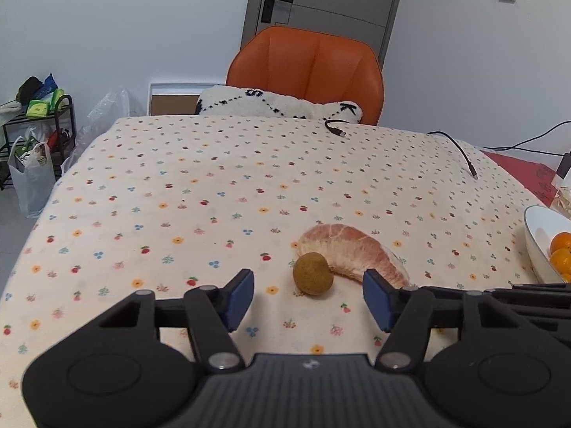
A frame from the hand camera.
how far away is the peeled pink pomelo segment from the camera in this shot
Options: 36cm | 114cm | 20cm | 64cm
20cm
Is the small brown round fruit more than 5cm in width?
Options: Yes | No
No
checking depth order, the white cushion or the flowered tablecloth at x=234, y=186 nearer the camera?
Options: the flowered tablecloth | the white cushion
the flowered tablecloth
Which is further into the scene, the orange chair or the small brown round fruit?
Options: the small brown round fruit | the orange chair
the orange chair
